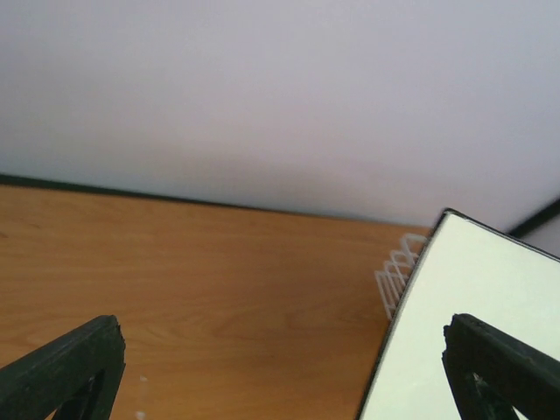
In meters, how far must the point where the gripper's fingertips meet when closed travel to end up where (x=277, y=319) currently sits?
0.40

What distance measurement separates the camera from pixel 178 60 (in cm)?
38.3

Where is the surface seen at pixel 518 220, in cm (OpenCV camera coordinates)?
(62.6, 2.6, 87.9)

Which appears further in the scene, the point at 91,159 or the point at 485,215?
the point at 485,215

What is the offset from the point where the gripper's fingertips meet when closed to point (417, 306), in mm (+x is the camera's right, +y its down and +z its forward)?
(95, 31, 139)

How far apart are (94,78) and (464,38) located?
45.0 centimetres

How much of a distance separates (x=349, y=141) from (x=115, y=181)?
1.183ft

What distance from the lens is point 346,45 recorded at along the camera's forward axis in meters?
0.41

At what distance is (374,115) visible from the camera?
0.50 meters

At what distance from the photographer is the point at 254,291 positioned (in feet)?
1.61

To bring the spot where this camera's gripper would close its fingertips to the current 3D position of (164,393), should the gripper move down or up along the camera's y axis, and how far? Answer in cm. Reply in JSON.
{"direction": "down", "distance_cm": 16.1}

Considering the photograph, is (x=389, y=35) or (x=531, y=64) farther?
(x=531, y=64)

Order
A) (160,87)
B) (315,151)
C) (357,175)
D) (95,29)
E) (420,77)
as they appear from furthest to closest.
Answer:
(357,175) → (315,151) → (420,77) → (160,87) → (95,29)

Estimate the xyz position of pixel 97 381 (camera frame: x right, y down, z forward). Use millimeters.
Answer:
(-44, 42, 83)

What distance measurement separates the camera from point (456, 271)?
0.764ft

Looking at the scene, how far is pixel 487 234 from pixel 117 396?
1.212 feet

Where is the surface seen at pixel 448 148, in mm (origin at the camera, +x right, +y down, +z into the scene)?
(299, -109, 594)

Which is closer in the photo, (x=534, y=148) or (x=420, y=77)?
(x=420, y=77)

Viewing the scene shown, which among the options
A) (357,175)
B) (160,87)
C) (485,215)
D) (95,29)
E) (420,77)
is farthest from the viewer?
(485,215)

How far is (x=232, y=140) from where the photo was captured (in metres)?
0.49

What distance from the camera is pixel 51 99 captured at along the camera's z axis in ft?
1.28

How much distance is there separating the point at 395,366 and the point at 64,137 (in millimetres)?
454

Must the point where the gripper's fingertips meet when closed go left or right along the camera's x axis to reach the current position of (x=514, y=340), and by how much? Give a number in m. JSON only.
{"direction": "right", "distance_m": 0.051}

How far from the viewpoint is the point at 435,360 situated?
0.23 m

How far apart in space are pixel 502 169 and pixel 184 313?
0.65m

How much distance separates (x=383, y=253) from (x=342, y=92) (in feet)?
1.13

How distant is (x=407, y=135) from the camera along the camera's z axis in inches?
21.59
